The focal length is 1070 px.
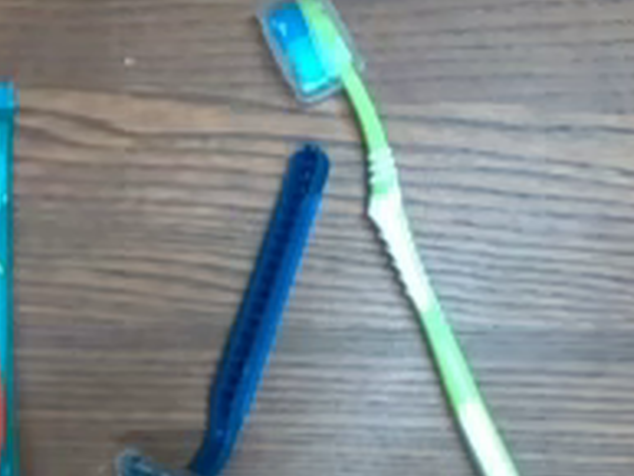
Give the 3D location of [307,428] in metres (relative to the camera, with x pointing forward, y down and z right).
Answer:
(0.329, 0.057, -0.002)

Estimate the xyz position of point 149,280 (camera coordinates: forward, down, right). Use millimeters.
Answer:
(334, 13, -50)

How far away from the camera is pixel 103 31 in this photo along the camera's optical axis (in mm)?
344

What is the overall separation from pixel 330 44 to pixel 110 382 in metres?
0.122

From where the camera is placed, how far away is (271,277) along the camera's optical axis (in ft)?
1.077

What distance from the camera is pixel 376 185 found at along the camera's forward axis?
332 millimetres

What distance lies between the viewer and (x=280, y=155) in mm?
340

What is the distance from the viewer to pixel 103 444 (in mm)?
327

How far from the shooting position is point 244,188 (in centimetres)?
33.8

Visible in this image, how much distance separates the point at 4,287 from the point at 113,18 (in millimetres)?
91

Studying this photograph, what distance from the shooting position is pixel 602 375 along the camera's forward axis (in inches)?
13.14

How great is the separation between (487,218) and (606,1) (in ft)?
0.282

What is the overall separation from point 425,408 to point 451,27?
12.4cm

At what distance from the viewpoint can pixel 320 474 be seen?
328 millimetres

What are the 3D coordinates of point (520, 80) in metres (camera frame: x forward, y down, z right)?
(0.346, -0.052, 0.068)

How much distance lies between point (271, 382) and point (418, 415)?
4.6 centimetres

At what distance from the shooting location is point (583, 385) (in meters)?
0.333
